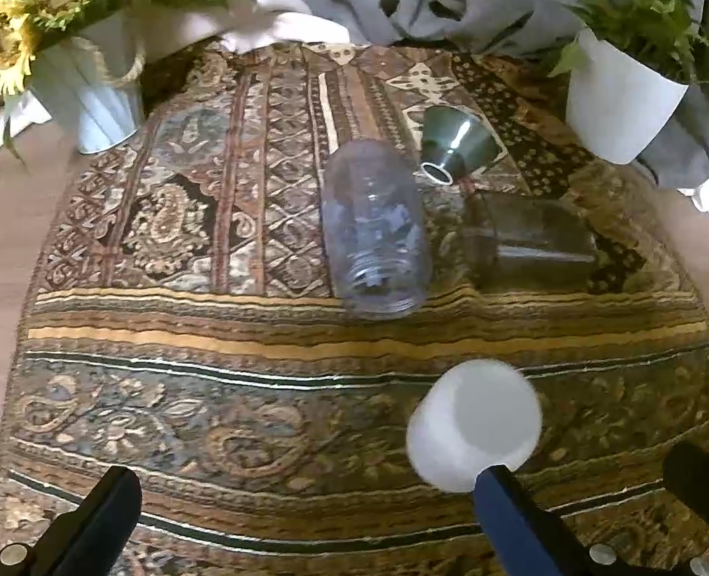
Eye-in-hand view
What distance is the spot at pixel x=393, y=483 from the camera at?
20 centimeters
Find a patterned cloth. Give the pixel, then the depth in cm.
x=247, y=434, 21 centimeters
Judge whether the green metal cup lies more than 10 centimeters away from the camera. (Y/N)
Y
